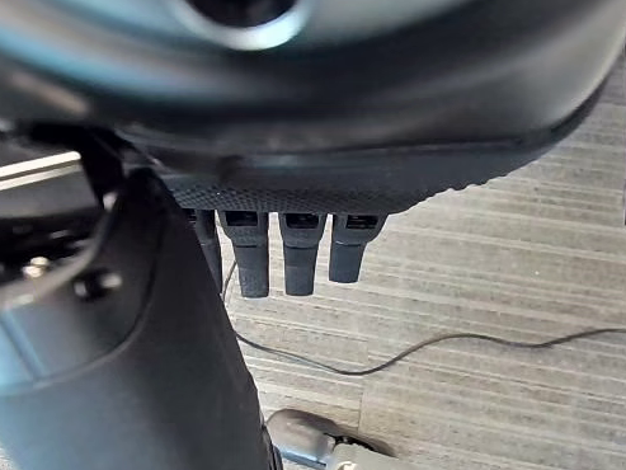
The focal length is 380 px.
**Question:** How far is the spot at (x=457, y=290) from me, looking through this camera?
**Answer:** Its depth is about 25.8 in.

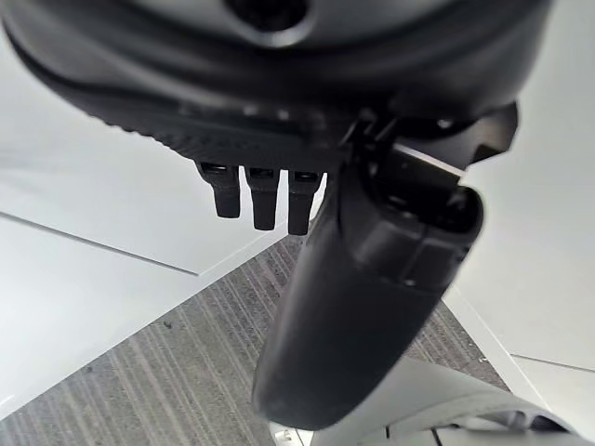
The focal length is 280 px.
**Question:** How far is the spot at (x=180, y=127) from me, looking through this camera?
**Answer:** Its depth is about 2.4 in.

